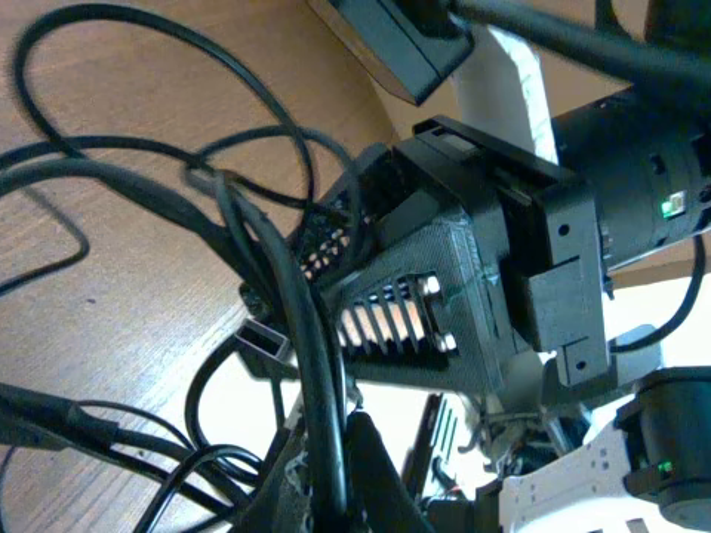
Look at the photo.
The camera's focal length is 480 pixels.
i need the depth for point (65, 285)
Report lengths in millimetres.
About 334 millimetres.
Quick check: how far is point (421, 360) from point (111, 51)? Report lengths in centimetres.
About 42.1 centimetres.
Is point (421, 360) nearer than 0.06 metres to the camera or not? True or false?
False.
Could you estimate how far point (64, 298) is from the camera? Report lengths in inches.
About 13.0 inches.
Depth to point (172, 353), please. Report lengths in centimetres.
About 39.1 centimetres.
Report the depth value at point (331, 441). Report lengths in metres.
About 0.076 metres.
